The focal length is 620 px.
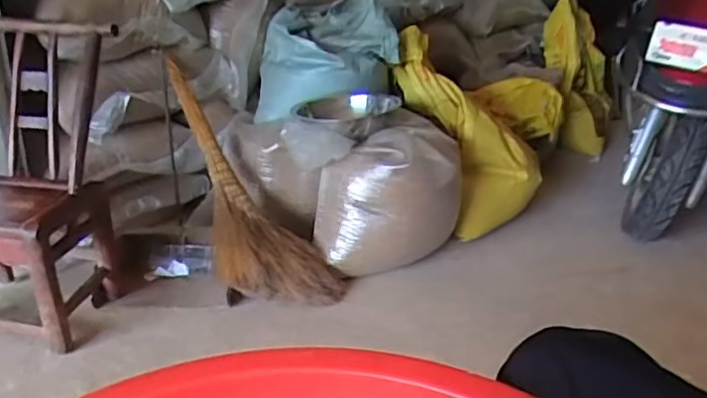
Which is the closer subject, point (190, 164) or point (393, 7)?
point (190, 164)

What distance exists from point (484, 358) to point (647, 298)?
47.0 cm

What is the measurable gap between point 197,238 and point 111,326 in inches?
12.94

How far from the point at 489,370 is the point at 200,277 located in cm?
73.1

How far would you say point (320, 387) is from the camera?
486 millimetres

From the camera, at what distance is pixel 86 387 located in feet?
3.824

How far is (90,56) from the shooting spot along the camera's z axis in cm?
122.0

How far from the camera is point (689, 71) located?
1580 millimetres

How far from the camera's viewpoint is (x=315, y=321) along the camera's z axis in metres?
1.402

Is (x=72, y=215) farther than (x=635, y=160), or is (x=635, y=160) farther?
(x=635, y=160)

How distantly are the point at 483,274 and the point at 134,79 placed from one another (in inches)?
41.94

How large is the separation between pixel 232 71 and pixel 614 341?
4.806 ft

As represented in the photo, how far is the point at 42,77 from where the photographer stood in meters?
1.293

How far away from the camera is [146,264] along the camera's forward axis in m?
1.562

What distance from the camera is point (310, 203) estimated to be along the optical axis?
1.737 meters

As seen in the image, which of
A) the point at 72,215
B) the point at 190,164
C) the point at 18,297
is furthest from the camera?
the point at 190,164

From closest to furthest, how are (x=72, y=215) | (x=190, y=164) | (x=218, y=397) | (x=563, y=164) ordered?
(x=218, y=397)
(x=72, y=215)
(x=190, y=164)
(x=563, y=164)

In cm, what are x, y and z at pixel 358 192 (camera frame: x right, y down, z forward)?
(1.1, -1.6, 150.8)

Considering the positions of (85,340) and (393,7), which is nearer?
(85,340)

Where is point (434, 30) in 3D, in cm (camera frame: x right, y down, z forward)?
(27.6, -57.4, 211.9)

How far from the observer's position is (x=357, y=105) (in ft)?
5.573

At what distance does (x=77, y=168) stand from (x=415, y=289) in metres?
0.820

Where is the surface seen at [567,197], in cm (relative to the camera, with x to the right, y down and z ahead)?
(70.9, -0.6, 206.7)
